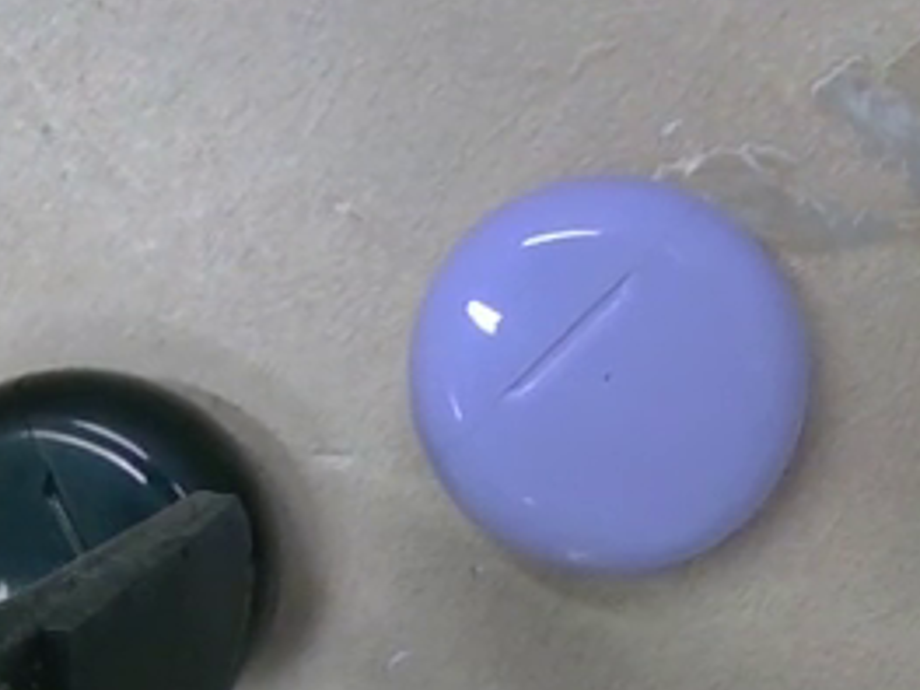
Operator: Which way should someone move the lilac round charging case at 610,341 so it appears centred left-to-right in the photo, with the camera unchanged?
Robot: left
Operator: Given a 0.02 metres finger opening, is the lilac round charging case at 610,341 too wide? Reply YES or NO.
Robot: YES
